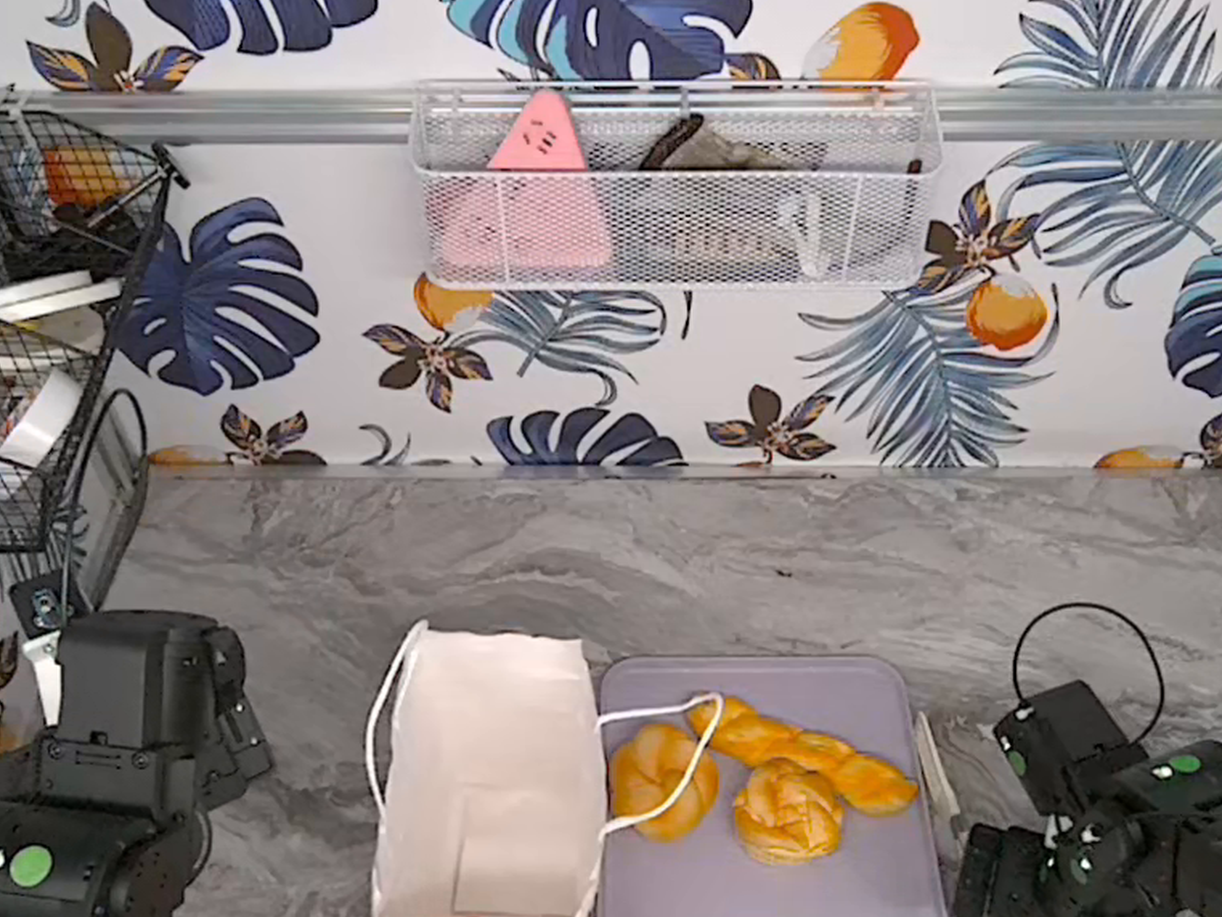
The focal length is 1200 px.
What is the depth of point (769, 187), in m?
0.95
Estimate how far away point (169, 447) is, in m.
1.25
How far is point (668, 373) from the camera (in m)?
1.17
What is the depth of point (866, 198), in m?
0.96
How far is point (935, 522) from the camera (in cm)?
119.9
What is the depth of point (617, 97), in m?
0.96
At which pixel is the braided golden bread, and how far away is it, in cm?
(786, 813), 94.4 cm
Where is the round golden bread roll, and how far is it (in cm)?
(665, 786), 97.3 cm
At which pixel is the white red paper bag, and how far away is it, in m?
(485, 770), 0.915 m
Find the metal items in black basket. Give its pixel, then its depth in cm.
(2, 371), 83.9 cm
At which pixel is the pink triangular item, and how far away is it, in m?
(535, 212), 0.885 m
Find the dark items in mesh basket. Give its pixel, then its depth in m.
(797, 241), 0.928 m
